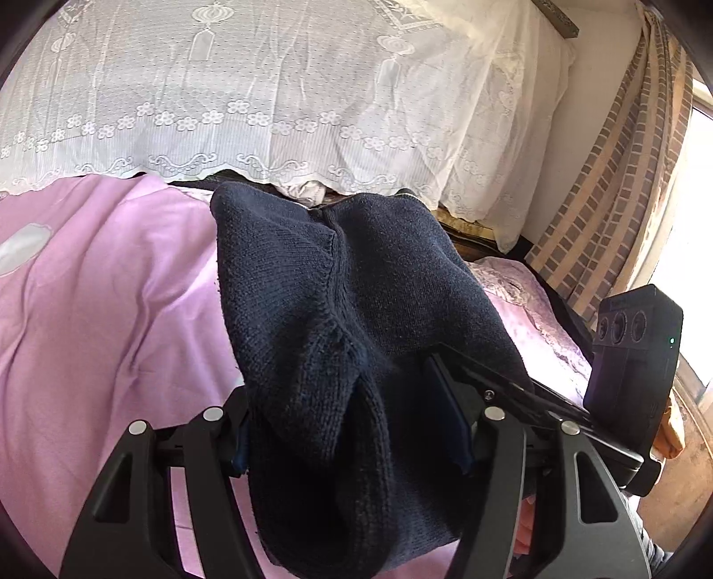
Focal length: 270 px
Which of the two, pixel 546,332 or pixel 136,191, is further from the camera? pixel 546,332
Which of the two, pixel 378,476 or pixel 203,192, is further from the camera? pixel 203,192
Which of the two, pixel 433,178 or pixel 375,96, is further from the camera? pixel 433,178
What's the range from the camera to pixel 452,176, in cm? 67.6
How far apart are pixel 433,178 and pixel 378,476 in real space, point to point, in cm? 70.3
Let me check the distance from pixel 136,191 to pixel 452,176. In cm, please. 74.6
